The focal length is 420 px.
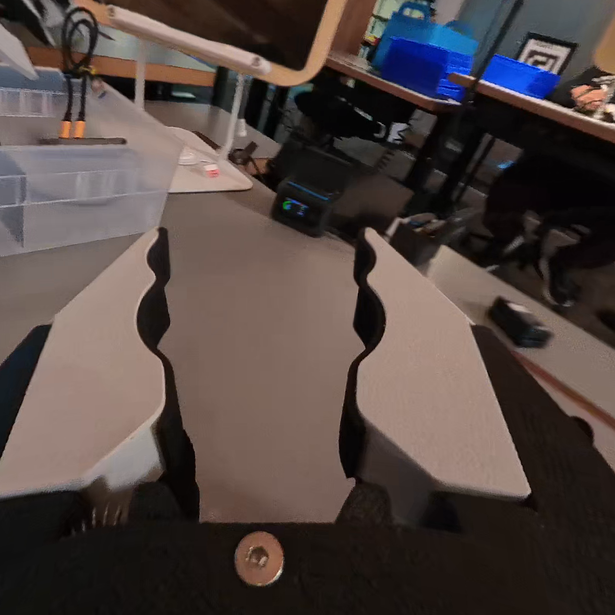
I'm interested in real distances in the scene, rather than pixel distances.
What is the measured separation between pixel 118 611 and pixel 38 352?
0.174 feet

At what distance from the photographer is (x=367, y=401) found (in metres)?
0.078

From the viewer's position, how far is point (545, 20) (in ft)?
10.152

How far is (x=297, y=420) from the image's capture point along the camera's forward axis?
30.8 cm

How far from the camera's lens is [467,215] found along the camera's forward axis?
20.72 inches

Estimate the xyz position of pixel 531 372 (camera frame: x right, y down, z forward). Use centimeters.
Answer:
(22.4, 6.0, 46.5)

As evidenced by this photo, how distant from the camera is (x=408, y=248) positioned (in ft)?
1.796

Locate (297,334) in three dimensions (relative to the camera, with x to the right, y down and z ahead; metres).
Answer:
(-0.011, 0.021, 0.381)

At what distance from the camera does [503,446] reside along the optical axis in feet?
0.240

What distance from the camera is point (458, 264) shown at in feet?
2.037

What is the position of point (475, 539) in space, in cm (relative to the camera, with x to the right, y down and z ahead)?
(2.1, 3.0, 6.1)

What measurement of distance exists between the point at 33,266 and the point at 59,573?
1.143 feet

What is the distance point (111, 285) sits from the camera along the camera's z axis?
0.326 ft

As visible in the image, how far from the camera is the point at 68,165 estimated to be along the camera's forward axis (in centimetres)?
30.0
